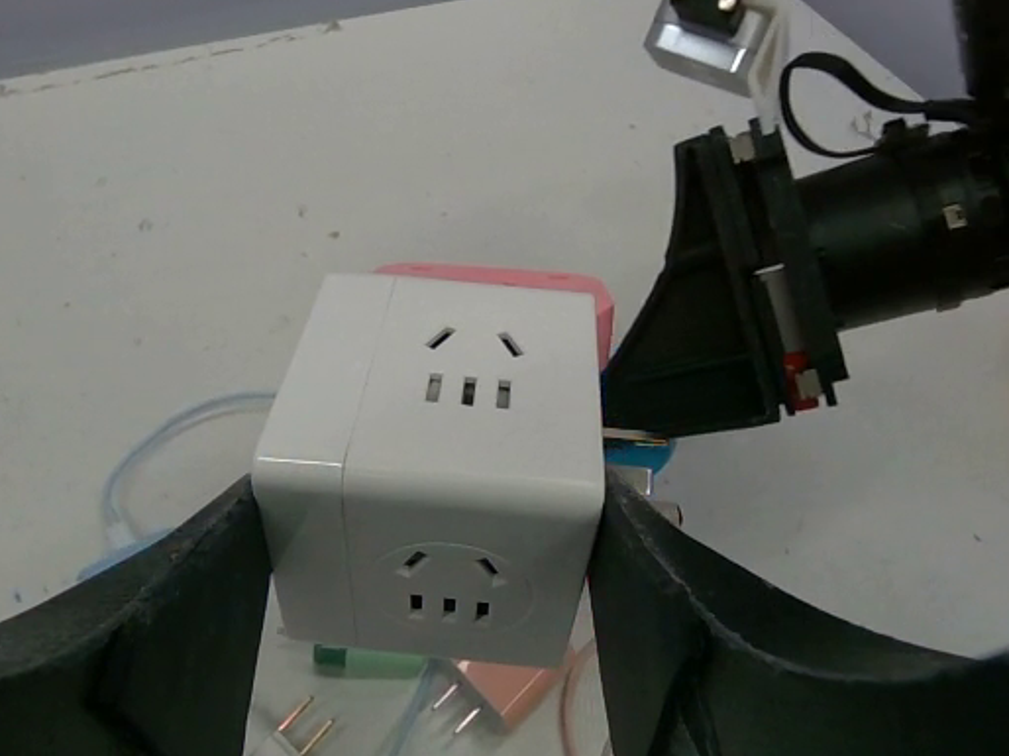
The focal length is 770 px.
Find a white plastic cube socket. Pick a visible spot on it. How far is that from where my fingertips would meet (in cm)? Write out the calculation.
Where the fingertips would meet: pixel (435, 484), depth ≈ 14.8 cm
White plastic cube socket: pixel (428, 474), depth ≈ 12.3 cm
Ahead = object depth − fingertip depth = 12.3 − 14.8 = -2.5 cm
Right of the fingertips ≈ 0.0 cm
Down from the fingertips ≈ -0.6 cm
Distance = √(ahead² + right² + down²) = √((-2.5)² + 0.0² + (-0.6)²) = 2.6 cm
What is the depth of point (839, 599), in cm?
37.2
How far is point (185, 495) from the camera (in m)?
0.352
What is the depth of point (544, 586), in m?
0.135
